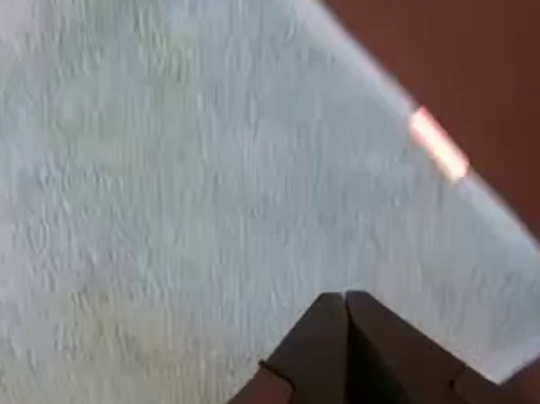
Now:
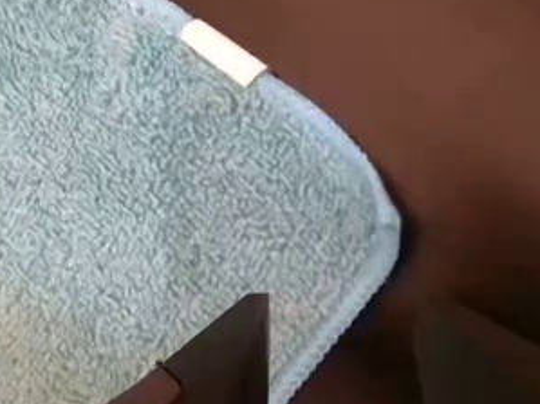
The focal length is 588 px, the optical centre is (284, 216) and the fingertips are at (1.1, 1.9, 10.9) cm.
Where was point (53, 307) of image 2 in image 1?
[218, 323]
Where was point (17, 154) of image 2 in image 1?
[208, 171]
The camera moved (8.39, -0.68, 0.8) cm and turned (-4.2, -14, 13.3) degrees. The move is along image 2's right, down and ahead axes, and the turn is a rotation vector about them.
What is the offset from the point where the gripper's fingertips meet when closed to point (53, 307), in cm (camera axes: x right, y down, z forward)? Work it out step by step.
Same point in image 1: (218, 323)
Lens distortion: small
With the camera's turn undone = (218, 323) rotated by (4.2, 14, -13.3) degrees = (383, 275)
Shift in x = 383 - 53 = 330 px
Pixels from centre = 383 - 284 = 99 px
Depth = (focal length * move right - pixels from centre * move ahead) / shift = (588 * 8.39 - 99 * 0.8) / 330 = (4933.32 - 79.2) / 330 = 4854.12 / 330 = 14.7 cm
Right of the camera = (x - centre x) * depth / focal length = (53 - 284) * 14.7 / 588 = -5.8 cm
Down from the camera = (y - centre y) * depth / focal length = (307 - 216) * 14.7 / 588 = 2.3 cm
Offset = (right, down, depth) - fingertips = (-5.8, 2.3, 14.7) - (1.1, 1.9, 10.9) = (-6.9, 0.4, 3.8) cm
Between the fingers? no
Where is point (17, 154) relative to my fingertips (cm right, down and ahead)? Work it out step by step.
Same point in image 1: (208, 171)
Lens distortion: small
With the camera's turn undone = (208, 171) rotated by (4.2, 14, -13.3) degrees = (338, 130)
Shift in x = 338 - 17 = 321 px
Pixels from centre = 338 - 284 = 54 px
Depth = (focal length * move right - pixels from centre * move ahead) / shift = (588 * 8.39 - 54 * 0.8) / 321 = (4933.32 - 43.2) / 321 = 4890.12 / 321 = 15.2 cm
Right of the camera = (x - centre x) * depth / focal length = (17 - 284) * 15.2 / 588 = -6.9 cm
Down from the camera = (y - centre y) * depth / focal length = (154 - 216) * 15.2 / 588 = -1.6 cm
Offset = (right, down, depth) - fingertips = (-6.9, -1.6, 15.2) - (1.1, 1.9, 10.9) = (-8.0, -3.5, 4.3) cm
Between the fingers? no
